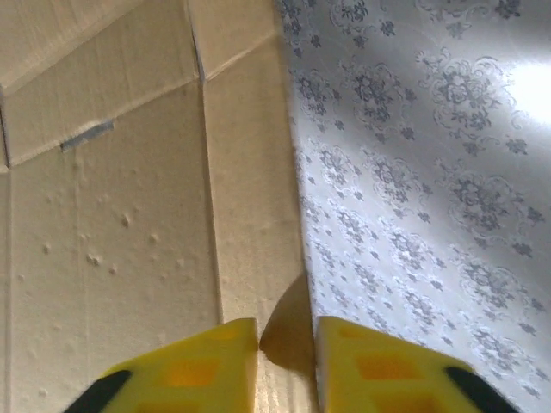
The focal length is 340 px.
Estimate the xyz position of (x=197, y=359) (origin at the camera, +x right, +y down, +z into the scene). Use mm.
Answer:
(-17, 32, 70)

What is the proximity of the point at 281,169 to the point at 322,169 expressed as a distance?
33.0 cm

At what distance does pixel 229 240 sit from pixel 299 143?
34.3 cm

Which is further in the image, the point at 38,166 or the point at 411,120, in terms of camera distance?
the point at 411,120

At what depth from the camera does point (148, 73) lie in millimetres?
154

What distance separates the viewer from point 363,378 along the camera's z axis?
0.061 meters

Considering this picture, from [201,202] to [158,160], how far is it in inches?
1.31

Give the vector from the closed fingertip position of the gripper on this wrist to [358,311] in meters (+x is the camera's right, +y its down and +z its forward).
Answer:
(0.127, 0.135, 0.458)

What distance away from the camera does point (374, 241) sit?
0.417 meters

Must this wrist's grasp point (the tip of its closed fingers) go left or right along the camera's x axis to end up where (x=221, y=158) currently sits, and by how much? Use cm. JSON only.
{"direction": "left", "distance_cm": 2.3}

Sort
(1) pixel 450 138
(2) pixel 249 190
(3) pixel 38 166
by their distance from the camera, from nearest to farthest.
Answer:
1. (2) pixel 249 190
2. (3) pixel 38 166
3. (1) pixel 450 138

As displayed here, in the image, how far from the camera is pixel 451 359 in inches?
2.56

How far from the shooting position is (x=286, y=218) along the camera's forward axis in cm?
10.4

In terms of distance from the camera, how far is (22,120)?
0.197 meters

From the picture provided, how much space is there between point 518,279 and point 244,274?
10.74 inches

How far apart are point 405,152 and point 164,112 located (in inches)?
9.16

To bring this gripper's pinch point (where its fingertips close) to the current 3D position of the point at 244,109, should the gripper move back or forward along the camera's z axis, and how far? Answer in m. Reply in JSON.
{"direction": "forward", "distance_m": 0.025}

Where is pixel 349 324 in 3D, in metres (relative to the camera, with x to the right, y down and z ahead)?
(0.017, 0.029, 0.082)

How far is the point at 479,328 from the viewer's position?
1.132 feet

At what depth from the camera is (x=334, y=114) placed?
1.185 ft

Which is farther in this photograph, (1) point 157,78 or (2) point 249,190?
(1) point 157,78

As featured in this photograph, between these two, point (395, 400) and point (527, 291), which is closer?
point (395, 400)

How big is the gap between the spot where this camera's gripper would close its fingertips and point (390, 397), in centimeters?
4.0

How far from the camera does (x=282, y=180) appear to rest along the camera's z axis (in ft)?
0.353

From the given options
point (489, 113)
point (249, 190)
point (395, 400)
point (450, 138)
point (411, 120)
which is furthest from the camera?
point (411, 120)

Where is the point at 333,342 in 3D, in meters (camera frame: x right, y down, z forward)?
(0.012, 0.029, 0.073)

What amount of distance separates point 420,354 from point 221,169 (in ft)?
0.285
